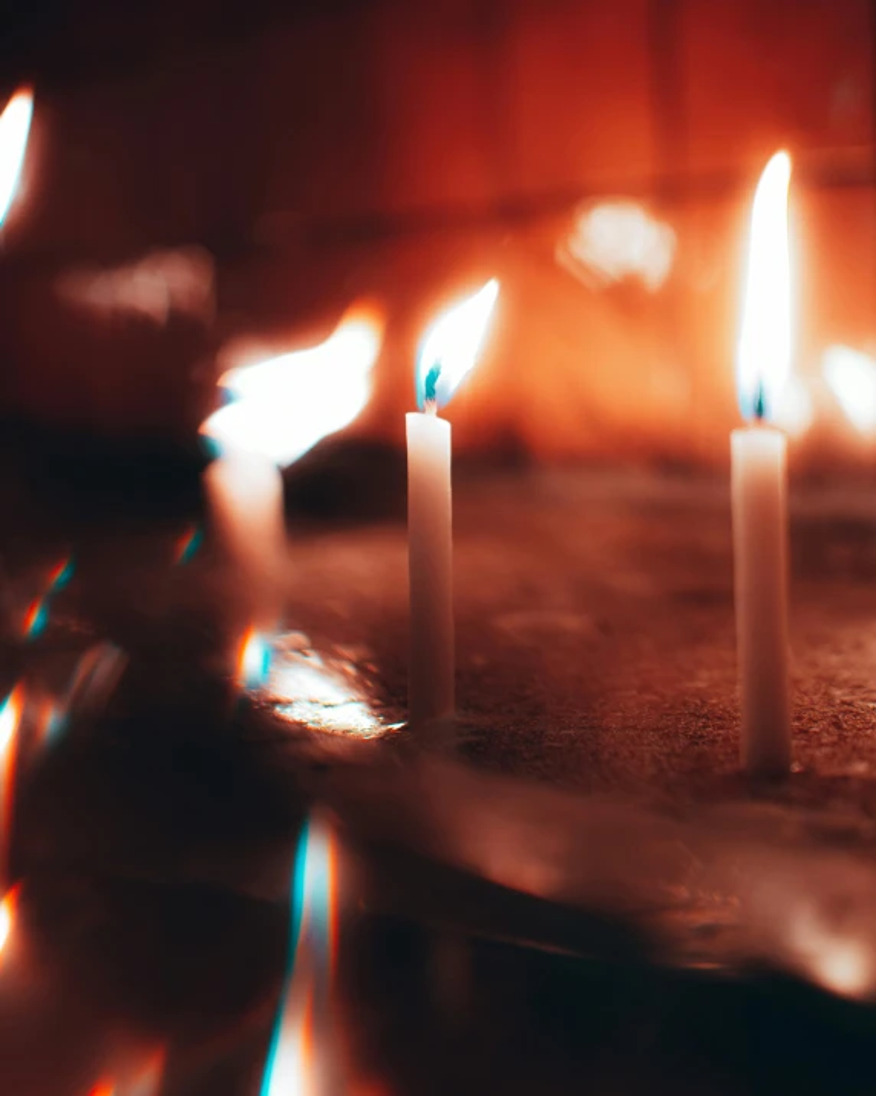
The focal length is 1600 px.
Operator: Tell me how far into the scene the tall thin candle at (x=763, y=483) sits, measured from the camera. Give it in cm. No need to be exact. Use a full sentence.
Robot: The scene depth at the tall thin candle at (x=763, y=483) is 29cm.
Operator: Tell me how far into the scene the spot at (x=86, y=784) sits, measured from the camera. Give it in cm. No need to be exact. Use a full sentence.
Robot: The scene depth at the spot at (x=86, y=784) is 33cm.
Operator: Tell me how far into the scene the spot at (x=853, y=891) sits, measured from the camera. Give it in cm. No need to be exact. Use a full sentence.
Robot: The scene depth at the spot at (x=853, y=891) is 26cm.
